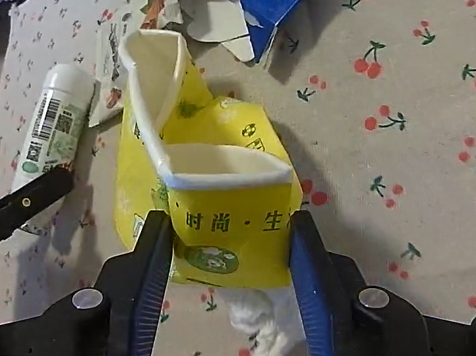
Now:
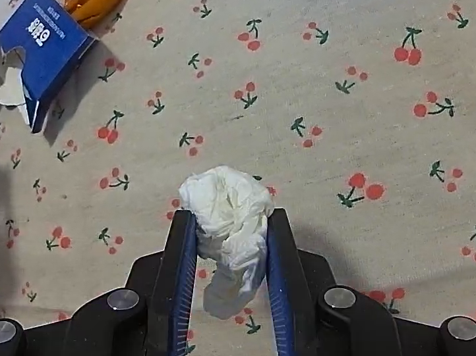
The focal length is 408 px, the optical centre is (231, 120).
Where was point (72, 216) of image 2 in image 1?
[331, 164]
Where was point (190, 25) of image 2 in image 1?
out of view
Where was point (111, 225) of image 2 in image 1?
[387, 172]
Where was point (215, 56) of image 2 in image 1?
out of view
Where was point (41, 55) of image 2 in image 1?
out of view
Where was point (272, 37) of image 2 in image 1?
out of view
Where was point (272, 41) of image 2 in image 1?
out of view
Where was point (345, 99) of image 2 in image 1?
out of view
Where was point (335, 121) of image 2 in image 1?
out of view
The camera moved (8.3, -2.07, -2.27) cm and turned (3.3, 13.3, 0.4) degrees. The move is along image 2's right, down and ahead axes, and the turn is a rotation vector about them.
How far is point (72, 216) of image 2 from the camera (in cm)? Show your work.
In image 1: (331, 164)
Lens distortion: too large to triangulate
Depth ≈ 19.5 cm
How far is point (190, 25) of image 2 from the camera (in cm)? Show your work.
In image 1: out of view, so can't triangulate
Depth ≈ 21.2 cm
